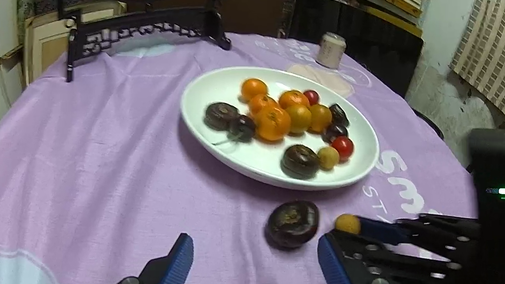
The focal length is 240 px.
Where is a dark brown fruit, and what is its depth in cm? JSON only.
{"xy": [292, 224], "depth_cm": 18.4}
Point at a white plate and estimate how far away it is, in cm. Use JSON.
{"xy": [207, 145], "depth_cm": 21.3}
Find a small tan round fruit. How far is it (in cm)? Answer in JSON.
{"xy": [347, 223], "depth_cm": 19.2}
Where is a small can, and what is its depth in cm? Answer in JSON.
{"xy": [329, 50], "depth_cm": 53.8}
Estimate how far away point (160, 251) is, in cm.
16.9
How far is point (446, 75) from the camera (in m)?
1.119
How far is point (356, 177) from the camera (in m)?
0.223
